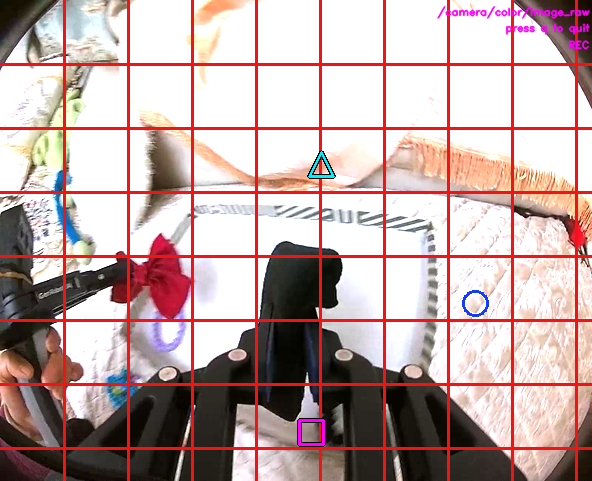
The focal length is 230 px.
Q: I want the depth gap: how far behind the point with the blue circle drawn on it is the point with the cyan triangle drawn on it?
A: 10.3 centimetres
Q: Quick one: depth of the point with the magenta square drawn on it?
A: 15.0 centimetres
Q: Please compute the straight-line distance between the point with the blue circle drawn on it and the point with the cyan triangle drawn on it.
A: 24.1 centimetres
